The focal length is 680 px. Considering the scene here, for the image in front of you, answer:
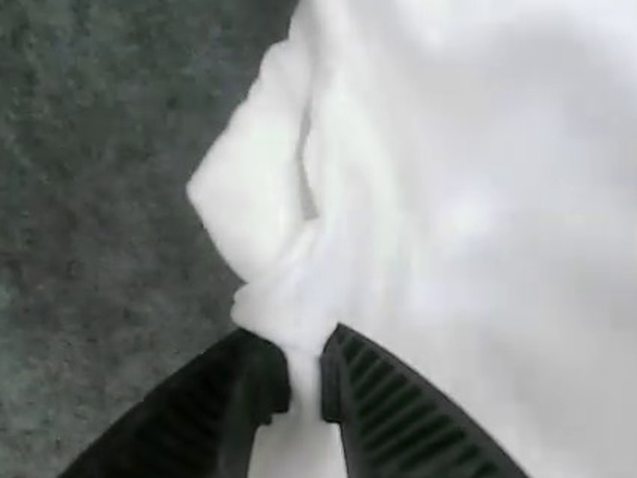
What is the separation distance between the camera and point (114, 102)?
139mm

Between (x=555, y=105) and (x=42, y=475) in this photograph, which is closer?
(x=555, y=105)

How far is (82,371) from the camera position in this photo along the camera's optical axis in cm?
16.9

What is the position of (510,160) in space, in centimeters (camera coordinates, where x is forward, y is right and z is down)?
(13.6, 3.9, -1.6)

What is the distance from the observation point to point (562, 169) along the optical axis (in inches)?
5.35

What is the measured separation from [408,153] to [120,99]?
0.194 feet

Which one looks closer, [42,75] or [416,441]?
[416,441]

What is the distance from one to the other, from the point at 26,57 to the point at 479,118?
0.294 ft

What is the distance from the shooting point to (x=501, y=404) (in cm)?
15.7

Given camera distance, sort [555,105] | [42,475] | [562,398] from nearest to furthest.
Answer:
1. [555,105]
2. [562,398]
3. [42,475]

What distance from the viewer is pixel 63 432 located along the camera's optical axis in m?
0.179

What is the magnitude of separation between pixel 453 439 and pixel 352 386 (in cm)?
2.1

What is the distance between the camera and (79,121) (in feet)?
0.462

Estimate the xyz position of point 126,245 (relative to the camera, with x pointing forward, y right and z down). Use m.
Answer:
(0.153, -0.043, 0.002)

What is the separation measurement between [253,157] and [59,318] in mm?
66

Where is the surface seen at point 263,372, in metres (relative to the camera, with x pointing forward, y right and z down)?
(0.119, -0.010, 0.024)

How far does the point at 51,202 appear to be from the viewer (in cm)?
14.9

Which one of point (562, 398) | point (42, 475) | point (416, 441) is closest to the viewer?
point (416, 441)

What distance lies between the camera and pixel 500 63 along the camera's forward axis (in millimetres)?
127

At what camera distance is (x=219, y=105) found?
5.42 inches

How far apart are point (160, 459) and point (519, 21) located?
0.315 ft

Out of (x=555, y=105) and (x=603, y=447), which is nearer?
(x=555, y=105)

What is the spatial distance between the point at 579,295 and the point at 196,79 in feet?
0.305
